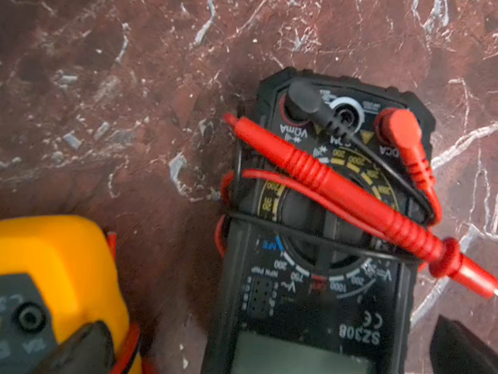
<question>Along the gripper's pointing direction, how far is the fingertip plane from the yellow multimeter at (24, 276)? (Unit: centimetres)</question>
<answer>0.7 cm</answer>
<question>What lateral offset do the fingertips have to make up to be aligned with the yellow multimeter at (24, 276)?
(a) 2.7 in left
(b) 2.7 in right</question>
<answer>(a) 2.7 in left</answer>
